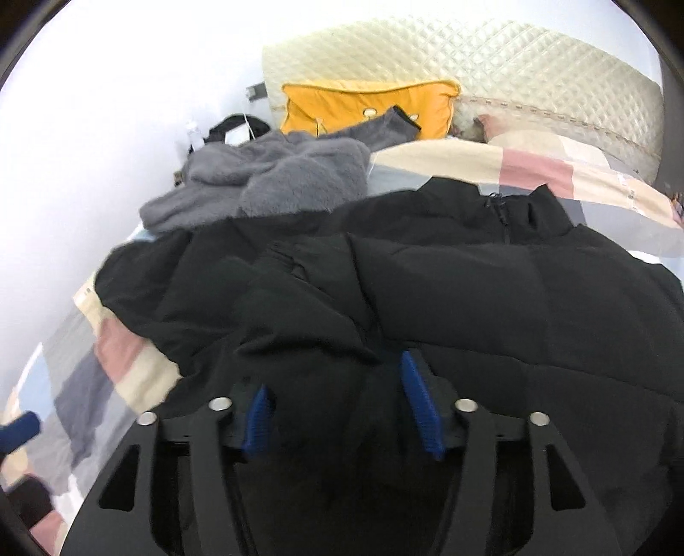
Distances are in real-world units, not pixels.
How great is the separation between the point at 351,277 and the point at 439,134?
700 millimetres

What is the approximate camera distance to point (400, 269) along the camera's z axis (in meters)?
0.144

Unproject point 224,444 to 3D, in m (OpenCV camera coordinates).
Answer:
(-0.033, 0.045, 0.059)

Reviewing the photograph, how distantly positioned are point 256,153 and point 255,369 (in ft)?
2.024

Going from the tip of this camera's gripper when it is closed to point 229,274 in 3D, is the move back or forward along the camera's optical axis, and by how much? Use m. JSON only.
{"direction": "forward", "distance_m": 0.133}

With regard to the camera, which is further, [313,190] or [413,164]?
[413,164]

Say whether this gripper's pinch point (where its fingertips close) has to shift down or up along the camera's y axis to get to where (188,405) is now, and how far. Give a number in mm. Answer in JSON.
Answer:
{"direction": "down", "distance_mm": 67}

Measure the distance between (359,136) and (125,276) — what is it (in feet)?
2.112

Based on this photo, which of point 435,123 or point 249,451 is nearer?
point 249,451

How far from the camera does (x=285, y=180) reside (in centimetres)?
36.2

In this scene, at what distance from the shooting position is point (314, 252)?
0.152 meters

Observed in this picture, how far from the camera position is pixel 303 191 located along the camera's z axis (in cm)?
35.3

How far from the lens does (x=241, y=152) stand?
56.2 cm

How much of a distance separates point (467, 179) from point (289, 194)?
0.339 meters

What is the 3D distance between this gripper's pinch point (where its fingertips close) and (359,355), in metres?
0.015

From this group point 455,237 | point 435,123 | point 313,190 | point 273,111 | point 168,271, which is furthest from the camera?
point 273,111

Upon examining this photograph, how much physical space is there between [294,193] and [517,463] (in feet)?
1.209

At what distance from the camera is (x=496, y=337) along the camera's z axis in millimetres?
119

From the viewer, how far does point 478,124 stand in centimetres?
68.2

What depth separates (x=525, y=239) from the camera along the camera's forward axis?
22.9 centimetres

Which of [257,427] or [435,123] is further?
[435,123]

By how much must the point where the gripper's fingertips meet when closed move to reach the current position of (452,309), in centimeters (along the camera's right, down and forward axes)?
(5.8, -2.4, 0.0)

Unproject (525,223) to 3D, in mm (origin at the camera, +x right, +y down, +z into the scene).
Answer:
(213, -70, 240)

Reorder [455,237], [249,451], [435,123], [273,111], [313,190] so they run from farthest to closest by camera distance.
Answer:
1. [273,111]
2. [435,123]
3. [313,190]
4. [455,237]
5. [249,451]

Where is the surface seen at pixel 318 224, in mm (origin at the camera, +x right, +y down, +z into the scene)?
(-24, -71, 303)

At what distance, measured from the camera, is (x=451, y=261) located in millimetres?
144

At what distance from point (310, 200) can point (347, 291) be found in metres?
0.246
